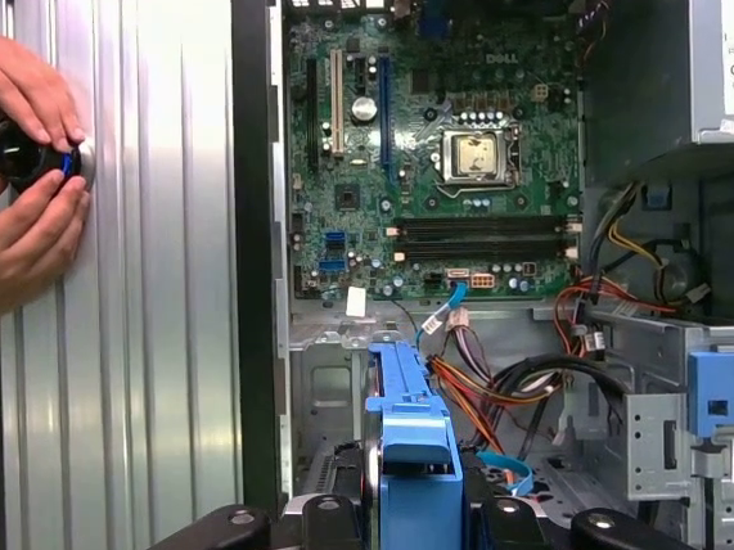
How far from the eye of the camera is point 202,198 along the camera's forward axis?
1.495 feet

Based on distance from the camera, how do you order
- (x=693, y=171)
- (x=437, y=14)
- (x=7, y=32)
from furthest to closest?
(x=7, y=32) → (x=437, y=14) → (x=693, y=171)

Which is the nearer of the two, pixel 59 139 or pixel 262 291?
pixel 262 291

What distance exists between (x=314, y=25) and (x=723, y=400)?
0.407 meters

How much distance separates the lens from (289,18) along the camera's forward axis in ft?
1.427

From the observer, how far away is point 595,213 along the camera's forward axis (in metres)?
0.442

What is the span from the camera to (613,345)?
14.91 inches

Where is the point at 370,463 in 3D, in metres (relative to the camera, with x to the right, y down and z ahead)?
(0.001, 0.050, 0.135)

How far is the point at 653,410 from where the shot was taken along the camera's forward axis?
0.942ft

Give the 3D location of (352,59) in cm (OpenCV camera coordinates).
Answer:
(-1.2, -18.4, 43.3)

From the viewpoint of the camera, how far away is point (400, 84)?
434 millimetres

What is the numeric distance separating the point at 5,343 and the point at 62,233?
0.414 feet

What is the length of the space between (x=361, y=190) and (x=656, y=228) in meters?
0.258

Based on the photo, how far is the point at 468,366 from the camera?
41.3cm

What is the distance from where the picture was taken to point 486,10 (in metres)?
0.373

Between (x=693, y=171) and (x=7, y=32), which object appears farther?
(x=7, y=32)

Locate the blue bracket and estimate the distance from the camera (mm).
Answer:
[413, 438], 131 mm

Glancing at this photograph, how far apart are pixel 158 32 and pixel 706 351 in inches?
19.26
